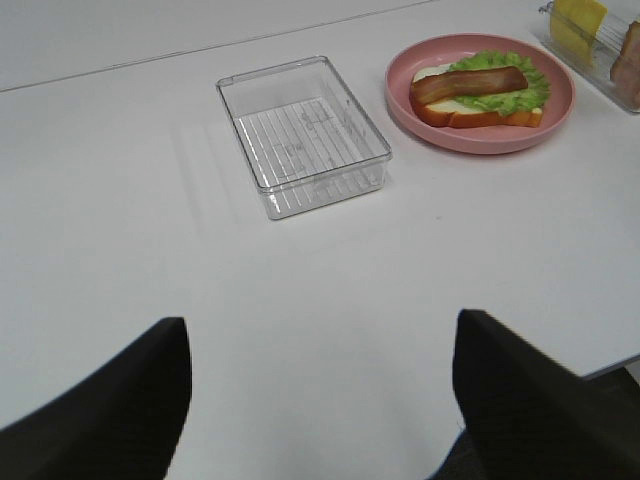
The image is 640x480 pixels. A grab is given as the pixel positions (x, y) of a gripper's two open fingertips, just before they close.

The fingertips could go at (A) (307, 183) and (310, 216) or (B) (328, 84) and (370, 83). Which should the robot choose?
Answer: A

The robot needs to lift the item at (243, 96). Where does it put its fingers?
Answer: [[328, 116], [372, 115]]

